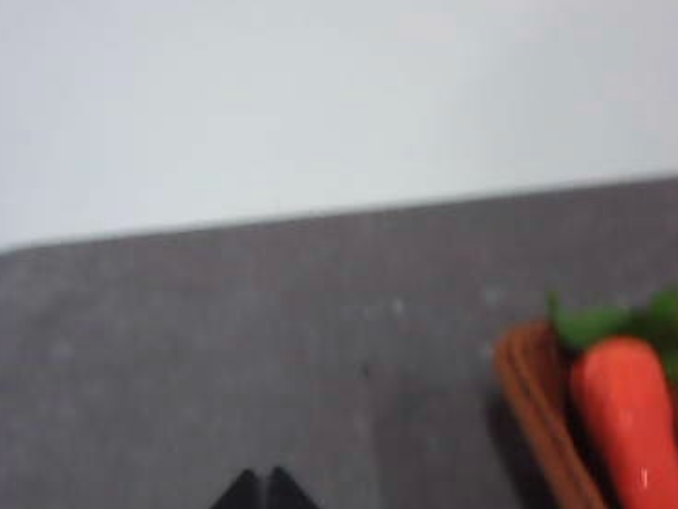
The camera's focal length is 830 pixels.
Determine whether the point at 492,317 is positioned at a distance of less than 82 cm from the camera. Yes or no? Yes.
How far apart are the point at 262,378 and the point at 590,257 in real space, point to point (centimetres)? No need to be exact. 27 cm.
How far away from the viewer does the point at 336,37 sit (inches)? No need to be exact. 28 in.
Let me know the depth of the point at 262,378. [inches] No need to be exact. 21 in.
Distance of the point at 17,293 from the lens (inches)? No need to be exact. 27 in.
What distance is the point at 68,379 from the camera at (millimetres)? 545 mm.
